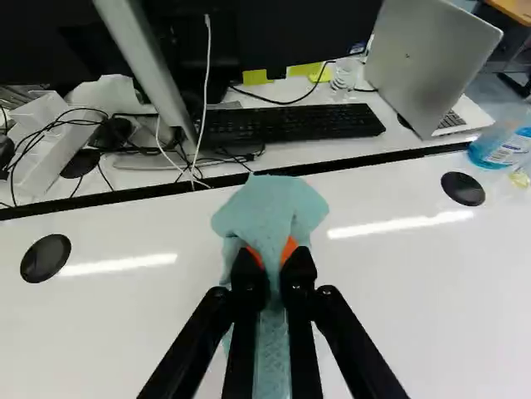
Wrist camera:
In this image, the depth of the black round cap @ (56, 245) is roughly 33.8 centimetres.
The vector from the laptop @ (430, 47) to the keyboard @ (338, 120) has a length of 22.1 centimetres.
The estimate for the length of the keyboard @ (338, 120) is 42.1 centimetres.
